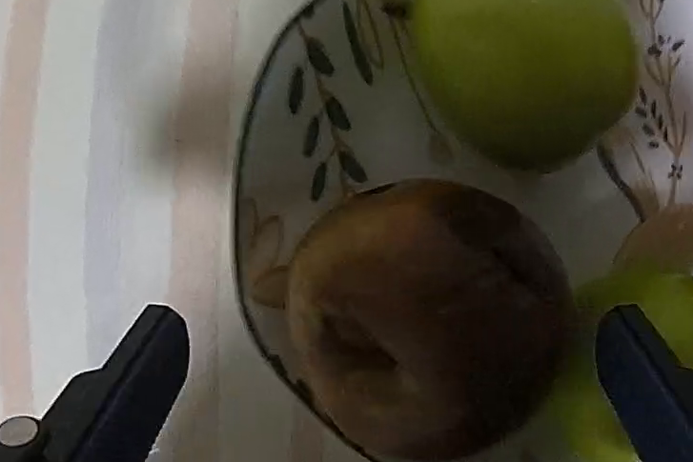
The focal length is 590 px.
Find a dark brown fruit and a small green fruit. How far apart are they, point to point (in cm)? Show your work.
Dark brown fruit: at (430, 308), depth ≈ 10.2 cm
Small green fruit: at (519, 32), depth ≈ 11.7 cm
Offset across the image ≈ 5.6 cm
Depth offset = 11.7 - 10.2 = 1.5 cm
Straight-line distance = √(offset across the image² + depth offset²) = √(5.6² + 1.5²) = 5.8 cm
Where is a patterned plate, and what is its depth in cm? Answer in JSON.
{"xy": [339, 118], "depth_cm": 15.5}
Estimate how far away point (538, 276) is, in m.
0.110
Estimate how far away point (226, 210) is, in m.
0.164
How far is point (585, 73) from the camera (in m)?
0.120
